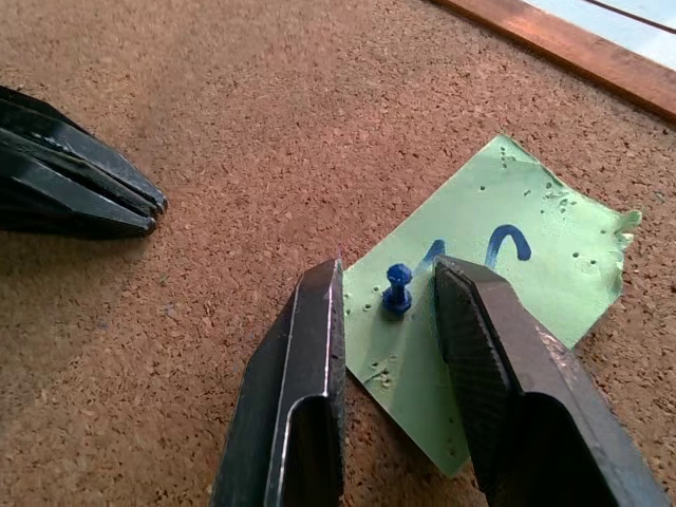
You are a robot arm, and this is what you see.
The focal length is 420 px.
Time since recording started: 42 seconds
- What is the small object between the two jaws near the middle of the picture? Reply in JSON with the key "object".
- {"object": "blue pushpin"}
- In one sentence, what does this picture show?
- It shows dark gripper jaws around a blue pushpin that holds a light green piece of paper to a brown cork surface.
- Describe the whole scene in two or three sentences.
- A light green piece of paper with blue marks and many small holes is held to a brown cork surface by a blue pushpin. Two dark gripper jaws reach in from the bottom on either side of the pin, and another black pointed tool or jaw comes in from the left. A brown strip and a pale surface are visible in the top right corner.
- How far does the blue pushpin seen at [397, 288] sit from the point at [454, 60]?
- approx 9.3 cm
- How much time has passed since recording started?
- 42 seconds have passed since recording started.
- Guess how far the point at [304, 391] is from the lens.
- About 5.8 cm from the camera.
